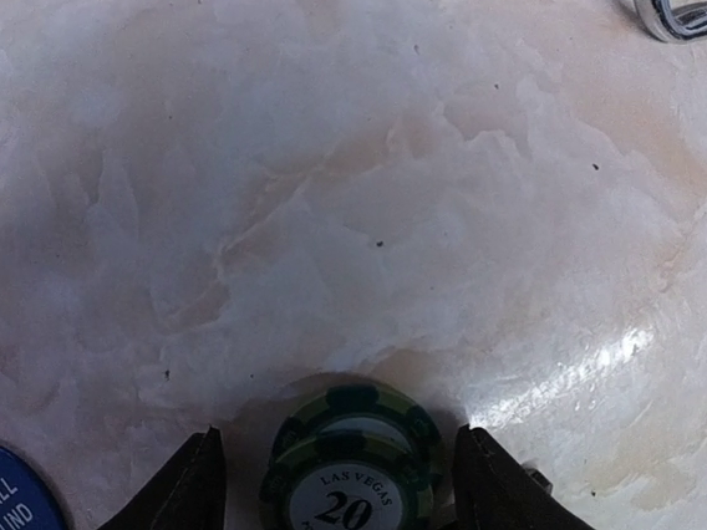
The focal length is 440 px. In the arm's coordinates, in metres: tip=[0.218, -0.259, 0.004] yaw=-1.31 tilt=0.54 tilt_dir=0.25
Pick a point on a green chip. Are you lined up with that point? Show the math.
Green chip: at (337, 483)
Where the gripper would land: (337, 453)
Gap right in the picture ≈ 0.000 m
Gap up in the picture ≈ -0.001 m
Picture right, in the arm's axes = (cos(yaw), sin(yaw)) = (cos(-1.31), sin(-1.31)) = (0.258, -0.966)
Picture up, in the arm's axes = (-sin(yaw), cos(yaw)) = (0.966, 0.258)
Move = gap right · picture right + gap up · picture up = 0.000 · (0.258, -0.966) + (-0.001) · (0.966, 0.258) = (-0.001, 0.000) m
Target = tip + move = (0.218, -0.259) + (-0.001, 0.000) = (0.217, -0.259) m
Distance to move = √((-0.001)² + 0.000²) = 0.001 m
Lined up (within 0.02 m)? 0.001 < 0.02, so yes
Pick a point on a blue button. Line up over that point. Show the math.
Blue button: at (3, 497)
Where the gripper would land: (337, 453)
Gap right in the picture ≈ -0.104 m
Gap up in the picture ≈ -0.027 m
Picture right, in the arm's axes = (cos(yaw), sin(yaw)) = (cos(-1.31), sin(-1.31)) = (0.258, -0.966)
Picture up, in the arm's axes = (-sin(yaw), cos(yaw)) = (0.966, 0.258)
Move = gap right · picture right + gap up · picture up = -0.104 · (0.258, -0.966) + (-0.027) · (0.966, 0.258) = (-0.053, 0.093) m
Target = tip + move = (0.218, -0.259) + (-0.053, 0.093) = (0.165, -0.166) m
Distance to move = √((-0.053)² + 0.093²) = 0.107 m
Already lined up (within 0.02 m)? 0.107 ≥ 0.02, so no
